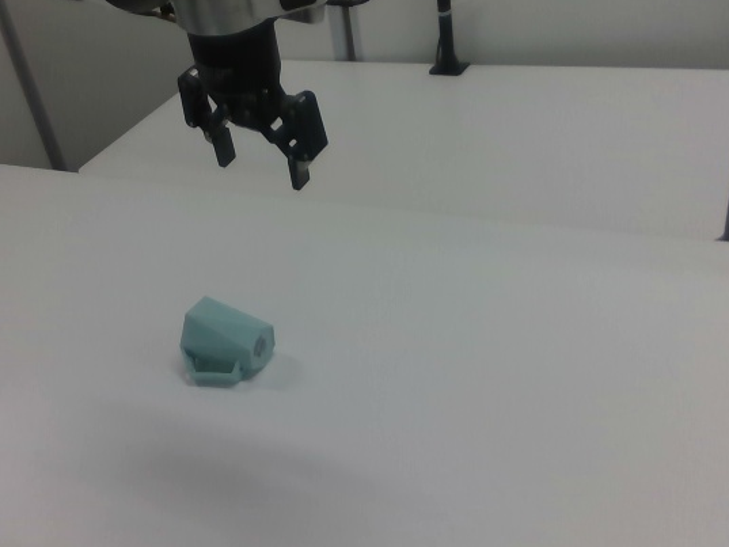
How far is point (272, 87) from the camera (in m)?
0.721
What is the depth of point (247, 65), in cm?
69.4
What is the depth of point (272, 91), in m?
0.722
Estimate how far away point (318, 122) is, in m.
0.737
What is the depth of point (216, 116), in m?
0.770
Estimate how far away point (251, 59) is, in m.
0.692
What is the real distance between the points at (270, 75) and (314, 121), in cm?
5.6
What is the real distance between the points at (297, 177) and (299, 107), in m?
0.085
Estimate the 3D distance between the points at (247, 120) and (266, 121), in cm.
2.6
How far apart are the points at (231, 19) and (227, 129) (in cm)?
17.2
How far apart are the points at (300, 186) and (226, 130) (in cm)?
9.9
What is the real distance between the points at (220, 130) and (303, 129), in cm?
12.1
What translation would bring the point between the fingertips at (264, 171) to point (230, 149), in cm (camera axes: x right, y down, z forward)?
-3.5, -2.3, 1.6
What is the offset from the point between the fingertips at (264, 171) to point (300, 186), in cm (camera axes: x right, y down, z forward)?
3.7, 1.7, -2.9
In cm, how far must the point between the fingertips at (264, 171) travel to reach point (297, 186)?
5.1
